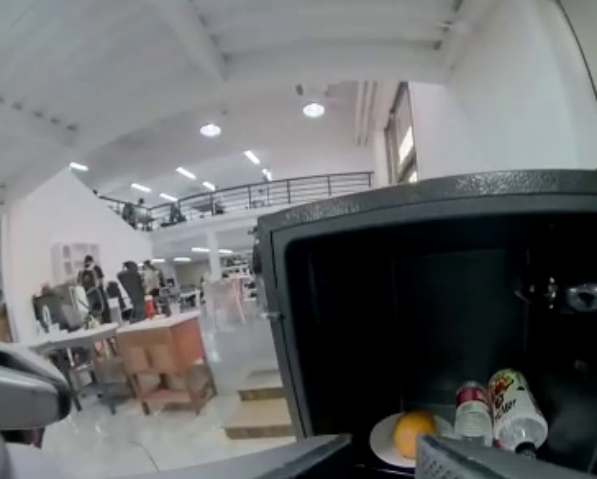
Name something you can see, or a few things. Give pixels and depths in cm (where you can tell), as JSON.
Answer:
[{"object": "orange", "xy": [417, 432]}, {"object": "white plate", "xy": [387, 447], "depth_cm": 29.5}]

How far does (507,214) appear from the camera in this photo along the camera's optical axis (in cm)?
15.9

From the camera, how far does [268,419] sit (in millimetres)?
1683

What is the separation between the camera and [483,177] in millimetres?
173

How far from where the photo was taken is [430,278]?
18.03 inches

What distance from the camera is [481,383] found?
35.8 centimetres

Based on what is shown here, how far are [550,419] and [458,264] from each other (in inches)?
13.05

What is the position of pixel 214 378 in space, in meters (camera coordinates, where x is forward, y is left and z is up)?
(2.402, 0.961, -1.365)

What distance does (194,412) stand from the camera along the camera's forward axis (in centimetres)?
194.8

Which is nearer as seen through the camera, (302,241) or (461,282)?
(302,241)

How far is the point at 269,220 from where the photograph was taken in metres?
0.31

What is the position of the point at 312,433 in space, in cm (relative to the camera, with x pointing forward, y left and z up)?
(25.2, -0.2, -23.7)

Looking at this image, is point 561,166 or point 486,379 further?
point 561,166

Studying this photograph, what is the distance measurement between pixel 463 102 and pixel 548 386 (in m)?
2.42

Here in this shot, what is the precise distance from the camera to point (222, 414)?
188.5 cm

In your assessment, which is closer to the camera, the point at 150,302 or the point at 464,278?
the point at 464,278

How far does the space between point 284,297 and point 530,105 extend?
1.71 metres

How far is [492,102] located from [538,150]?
642mm
